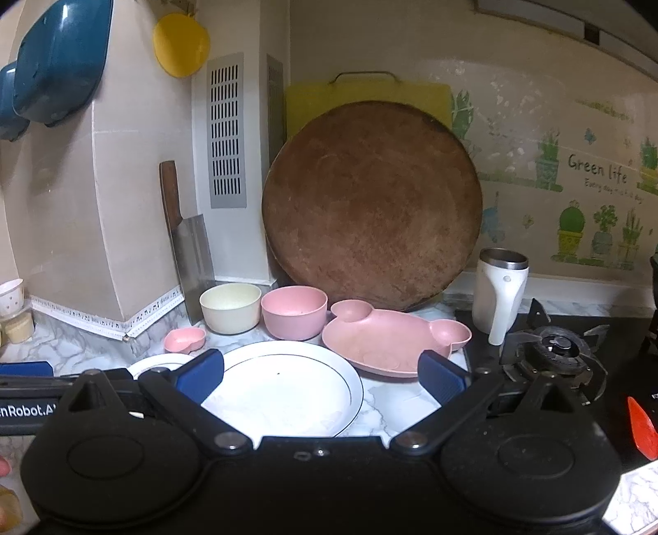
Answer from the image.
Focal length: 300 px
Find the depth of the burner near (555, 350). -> In this image, the depth of the burner near (555, 350) is roughly 35.9 cm.
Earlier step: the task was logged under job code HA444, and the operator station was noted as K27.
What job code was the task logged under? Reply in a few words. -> Job code HA444
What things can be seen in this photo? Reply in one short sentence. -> A round wooden board, a yellow board, a cleaver, bowls, plates, a white cup with a handle and a gas stove are in view.
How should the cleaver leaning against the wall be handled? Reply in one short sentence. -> Grip it firmly by its wooden handle and keep the blade edge away from people.
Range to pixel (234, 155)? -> From where the picture was taken, pixel (234, 155) is about 51.8 cm away.
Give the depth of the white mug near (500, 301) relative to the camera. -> The picture puts the white mug near (500, 301) at a depth of 40.4 cm.
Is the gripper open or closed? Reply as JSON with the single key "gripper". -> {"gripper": "open"}
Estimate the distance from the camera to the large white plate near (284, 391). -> Seen from the camera, the large white plate near (284, 391) lies at a depth of 38.1 cm.
